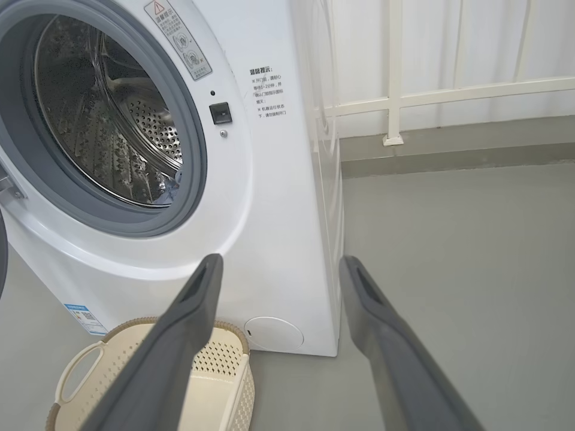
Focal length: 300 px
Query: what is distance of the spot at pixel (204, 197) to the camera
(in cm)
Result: 39.2 cm from the camera.
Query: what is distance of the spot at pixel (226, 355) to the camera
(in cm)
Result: 47.5 cm from the camera.
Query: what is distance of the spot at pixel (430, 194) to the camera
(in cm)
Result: 93.1 cm from the camera.
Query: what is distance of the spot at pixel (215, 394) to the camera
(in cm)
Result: 49.3 cm from the camera.
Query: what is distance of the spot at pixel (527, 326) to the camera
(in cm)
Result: 50.7 cm from the camera.
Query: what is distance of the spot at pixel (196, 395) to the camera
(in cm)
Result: 49.9 cm from the camera.
